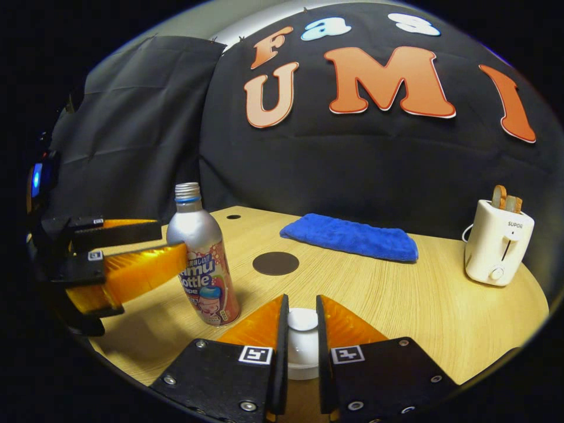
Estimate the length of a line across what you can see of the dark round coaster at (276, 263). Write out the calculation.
Actual size ≈ 9.7 cm
Edges: (252, 263), (298, 263)
Size in the image = 298 − 252 = 46 px
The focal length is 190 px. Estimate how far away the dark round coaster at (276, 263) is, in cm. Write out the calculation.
Depth = focal length × actual size / size in the image = 190 × 9.7 / 46 = 40.1 cm
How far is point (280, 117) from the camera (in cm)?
60.6
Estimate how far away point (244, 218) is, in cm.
69.0
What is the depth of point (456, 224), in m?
0.40
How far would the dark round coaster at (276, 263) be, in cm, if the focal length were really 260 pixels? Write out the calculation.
Depth = focal length × actual size / size in the image = 260 × 9.7 / 46 = 54.8 cm
